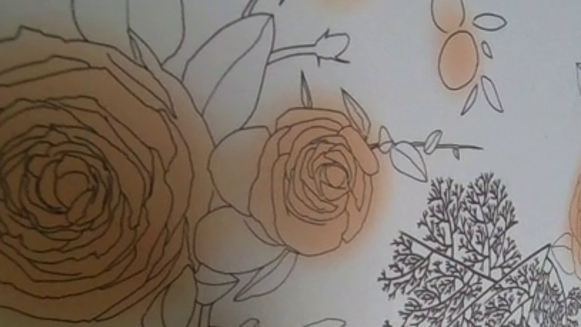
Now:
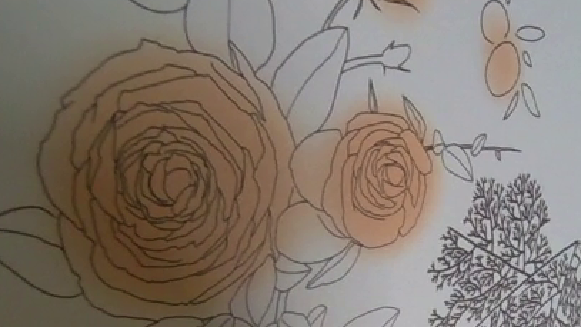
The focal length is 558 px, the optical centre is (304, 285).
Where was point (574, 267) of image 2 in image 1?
[547, 272]
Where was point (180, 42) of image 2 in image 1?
[68, 30]
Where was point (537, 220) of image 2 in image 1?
[503, 222]
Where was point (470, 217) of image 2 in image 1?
[425, 220]
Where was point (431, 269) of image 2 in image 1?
[382, 277]
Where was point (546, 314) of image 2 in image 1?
[516, 322]
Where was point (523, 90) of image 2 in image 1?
[482, 83]
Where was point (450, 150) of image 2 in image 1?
[399, 148]
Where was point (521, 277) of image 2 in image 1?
[487, 284]
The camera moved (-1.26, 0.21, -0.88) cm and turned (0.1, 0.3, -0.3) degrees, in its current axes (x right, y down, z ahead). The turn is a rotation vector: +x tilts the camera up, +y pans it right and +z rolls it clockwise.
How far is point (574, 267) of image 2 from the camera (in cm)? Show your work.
Same point in image 1: (547, 272)
Lens distortion: small
Without the rotation = (547, 272) rotated by (-0.1, -0.3, 0.3) degrees = (544, 274)
Disparity in x = 544 - 574 = -30 px
Pixels from centre = 544 - 304 = 240 px
Depth = (focal length * move right - pixels from centre * move ahead) / disparity = (558 * (-1.26) - 240 * (-0.88)) / (-30) = (-703.08 - (-211.2)) / (-30) = -491.88 / (-30) = 16.4 cm
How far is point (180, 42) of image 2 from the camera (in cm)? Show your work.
Same point in image 1: (68, 30)
Lens distortion: small
Without the rotation = (68, 30) rotated by (-0.1, -0.3, 0.3) degrees = (66, 29)
Disparity in x = 66 - 180 = -114 px
Pixels from centre = 66 - 304 = -238 px
Depth = (focal length * move right - pixels from centre * move ahead) / disparity = (558 * (-1.26) - (-238) * (-0.88)) / (-114) = (-703.08 - 209.44) / (-114) = -912.52 / (-114) = 8.0 cm
